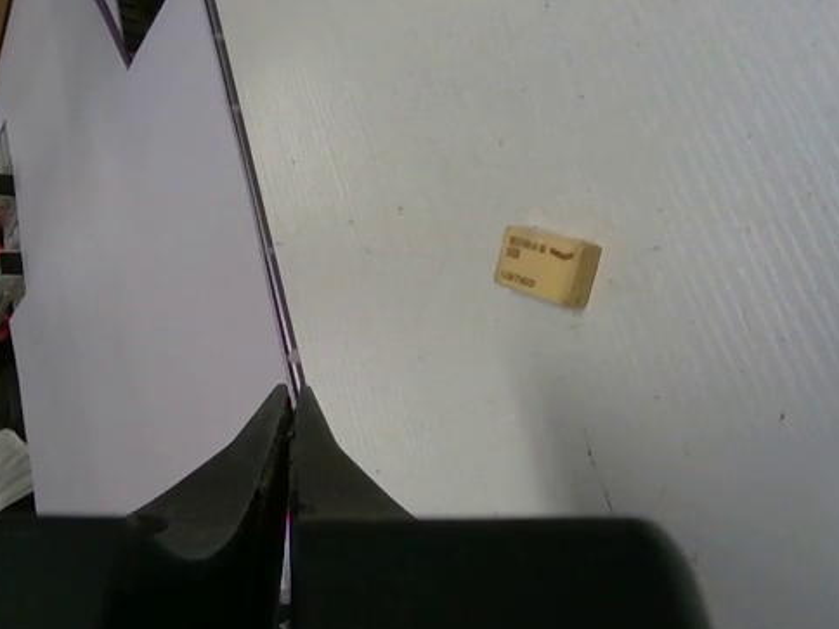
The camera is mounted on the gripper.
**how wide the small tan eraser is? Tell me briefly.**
roughly 2.2 centimetres

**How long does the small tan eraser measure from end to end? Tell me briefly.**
Maybe 3.4 centimetres.

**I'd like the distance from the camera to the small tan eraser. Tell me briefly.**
Maybe 23.3 centimetres.

